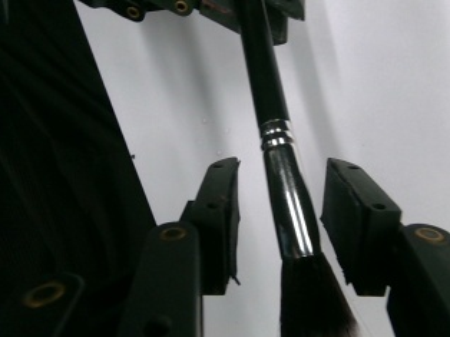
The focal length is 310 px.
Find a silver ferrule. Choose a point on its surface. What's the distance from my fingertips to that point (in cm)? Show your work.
Where the fingertips would meet: at (278, 190), depth ≈ 11.2 cm
Silver ferrule: at (295, 224), depth ≈ 8.5 cm
Forward = object depth - fingertip depth = 8.5 - 11.2 = -2.7 cm
Right of the fingertips ≈ 0.3 cm
Down from the fingertips ≈ 0.8 cm
Total distance = √(forward² + right² + down²) = √((-2.7)² + 0.3² + 0.8²) = 2.8 cm
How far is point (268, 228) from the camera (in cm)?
20.8
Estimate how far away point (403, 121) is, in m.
0.190
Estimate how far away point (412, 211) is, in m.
0.199
